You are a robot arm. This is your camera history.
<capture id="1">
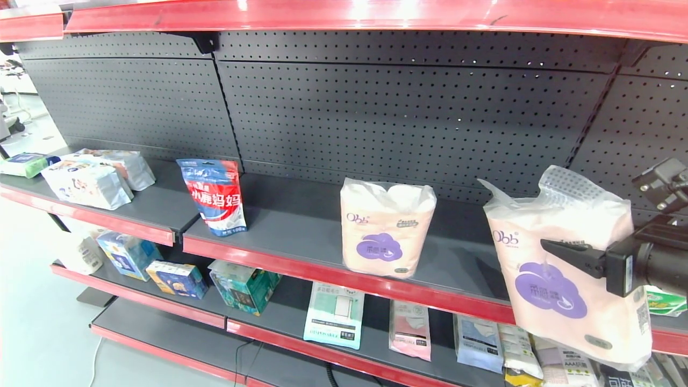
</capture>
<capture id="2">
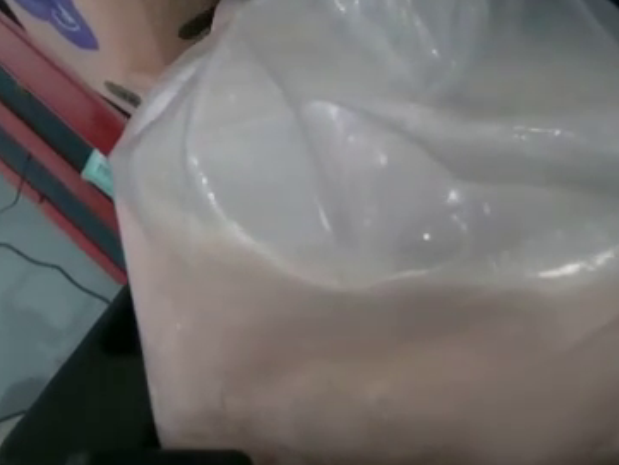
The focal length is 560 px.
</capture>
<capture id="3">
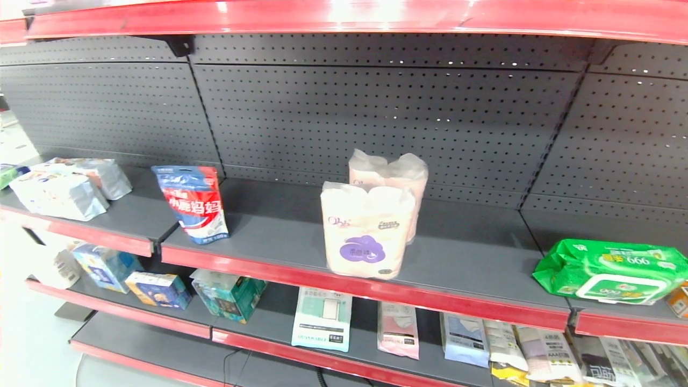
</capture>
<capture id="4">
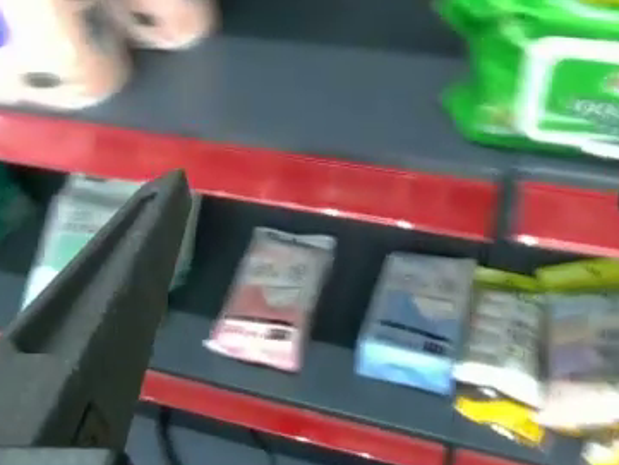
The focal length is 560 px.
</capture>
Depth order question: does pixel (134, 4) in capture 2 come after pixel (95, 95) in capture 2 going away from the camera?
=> no
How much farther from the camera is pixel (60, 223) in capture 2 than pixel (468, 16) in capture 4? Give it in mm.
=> 895
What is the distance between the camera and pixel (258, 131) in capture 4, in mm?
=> 409
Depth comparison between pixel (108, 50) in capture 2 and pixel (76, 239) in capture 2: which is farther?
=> pixel (76, 239) in capture 2
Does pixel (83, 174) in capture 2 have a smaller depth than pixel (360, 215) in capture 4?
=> no
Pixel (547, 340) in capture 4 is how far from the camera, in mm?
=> 702
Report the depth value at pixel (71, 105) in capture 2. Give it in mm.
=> 403
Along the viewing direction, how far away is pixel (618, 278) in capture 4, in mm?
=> 692
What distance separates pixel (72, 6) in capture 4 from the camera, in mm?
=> 403
